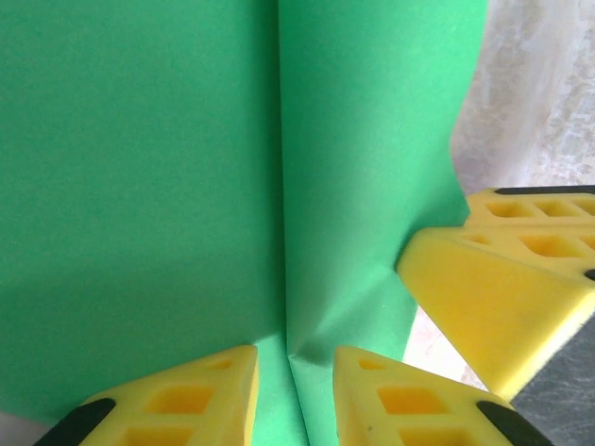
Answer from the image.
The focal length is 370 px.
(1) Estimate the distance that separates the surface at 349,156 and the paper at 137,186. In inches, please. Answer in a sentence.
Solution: From the surface at 349,156 to the paper at 137,186 it is 1.5 in.
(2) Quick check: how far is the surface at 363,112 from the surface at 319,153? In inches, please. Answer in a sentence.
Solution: The Euclidean distance from the surface at 363,112 to the surface at 319,153 measures 0.4 in.
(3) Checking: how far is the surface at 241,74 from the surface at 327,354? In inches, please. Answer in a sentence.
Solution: Measured point to point, the surface at 241,74 and the surface at 327,354 are 2.8 in apart.
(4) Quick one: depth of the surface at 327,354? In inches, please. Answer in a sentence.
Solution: The range from the camera to the surface at 327,354 is 3.9 in.
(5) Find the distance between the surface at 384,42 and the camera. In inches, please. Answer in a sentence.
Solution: The surface at 384,42 appears at a camera distance of 2.5 in.
